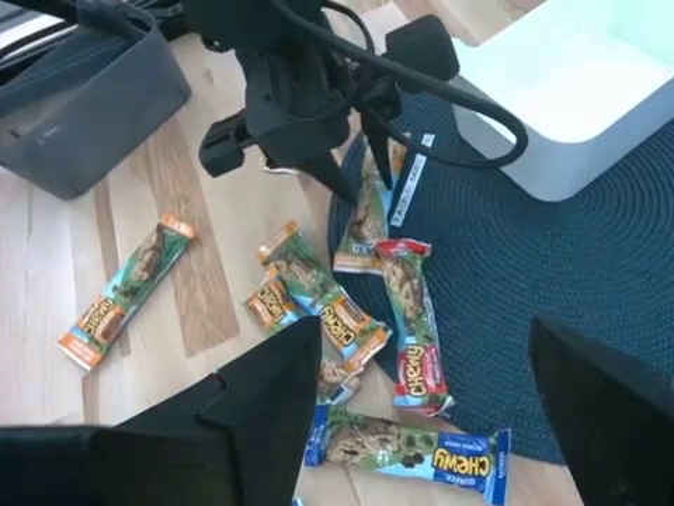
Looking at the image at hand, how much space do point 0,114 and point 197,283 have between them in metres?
0.314

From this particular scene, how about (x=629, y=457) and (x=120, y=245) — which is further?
(x=120, y=245)

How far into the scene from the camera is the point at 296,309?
34.7cm

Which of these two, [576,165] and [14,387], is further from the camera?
[14,387]

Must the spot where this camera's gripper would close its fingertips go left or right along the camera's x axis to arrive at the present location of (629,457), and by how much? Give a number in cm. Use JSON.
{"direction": "right", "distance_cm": 2.3}

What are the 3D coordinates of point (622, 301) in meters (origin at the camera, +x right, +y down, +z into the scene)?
(0.198, 0.034, 0.296)

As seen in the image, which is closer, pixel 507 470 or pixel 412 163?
pixel 507 470

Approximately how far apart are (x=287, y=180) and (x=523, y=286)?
0.227 metres

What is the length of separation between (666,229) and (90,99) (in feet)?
1.627

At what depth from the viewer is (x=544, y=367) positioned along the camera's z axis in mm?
93

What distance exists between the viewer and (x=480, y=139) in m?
0.359

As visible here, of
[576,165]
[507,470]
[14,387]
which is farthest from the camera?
[14,387]

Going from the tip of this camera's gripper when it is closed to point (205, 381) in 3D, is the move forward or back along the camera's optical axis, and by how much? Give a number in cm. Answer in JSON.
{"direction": "back", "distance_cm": 3.2}

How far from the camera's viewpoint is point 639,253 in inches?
12.12

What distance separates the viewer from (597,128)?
0.884 feet

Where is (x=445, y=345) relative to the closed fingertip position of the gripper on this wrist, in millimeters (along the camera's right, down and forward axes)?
(55, 45, 209)

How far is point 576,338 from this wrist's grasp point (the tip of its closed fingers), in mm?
34

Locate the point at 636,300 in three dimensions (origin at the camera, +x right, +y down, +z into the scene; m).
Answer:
(0.207, 0.032, 0.294)

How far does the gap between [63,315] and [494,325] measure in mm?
364

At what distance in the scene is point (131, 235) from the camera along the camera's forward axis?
44.4 centimetres

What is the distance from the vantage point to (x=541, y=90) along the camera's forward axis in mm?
387

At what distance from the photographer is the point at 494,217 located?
0.352 metres

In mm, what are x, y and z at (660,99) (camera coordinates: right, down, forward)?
(223, -106, 292)

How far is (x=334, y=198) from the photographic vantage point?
1.312ft

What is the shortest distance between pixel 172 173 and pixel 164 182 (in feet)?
0.036

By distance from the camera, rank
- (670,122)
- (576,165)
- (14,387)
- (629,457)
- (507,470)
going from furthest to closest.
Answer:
(14,387), (670,122), (576,165), (507,470), (629,457)

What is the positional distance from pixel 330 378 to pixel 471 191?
186 millimetres
